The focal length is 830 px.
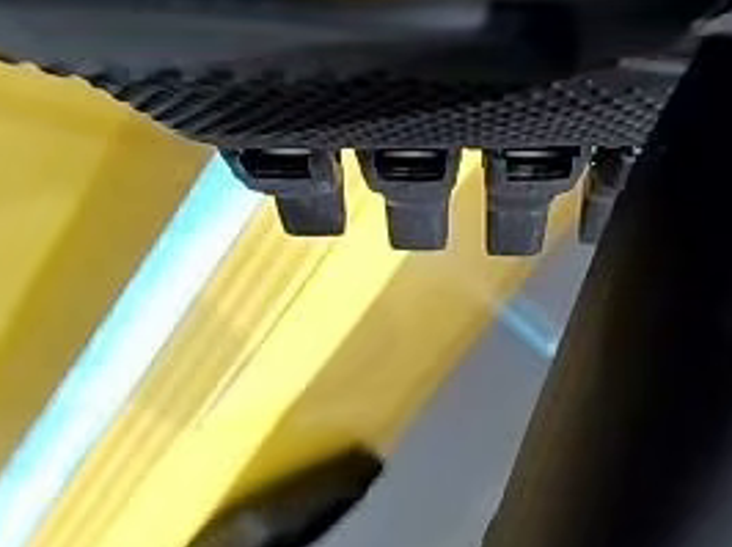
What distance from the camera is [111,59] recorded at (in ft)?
0.212

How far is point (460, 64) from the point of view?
0.059 metres

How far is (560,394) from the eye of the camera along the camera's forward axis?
0.211 feet

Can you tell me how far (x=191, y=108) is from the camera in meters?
0.090

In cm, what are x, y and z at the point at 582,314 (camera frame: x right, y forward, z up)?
(1.7, 6.4, -0.3)

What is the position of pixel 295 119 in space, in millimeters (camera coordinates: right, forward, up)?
(-7, 91, 16)

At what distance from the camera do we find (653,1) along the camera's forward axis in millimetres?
50

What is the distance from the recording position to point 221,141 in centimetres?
10.1

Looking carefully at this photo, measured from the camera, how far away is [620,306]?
5.6 cm

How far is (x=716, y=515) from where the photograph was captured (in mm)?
50

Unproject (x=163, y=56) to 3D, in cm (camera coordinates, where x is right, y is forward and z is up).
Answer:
(-1.4, 6.3, 1.5)

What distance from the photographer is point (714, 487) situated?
50mm
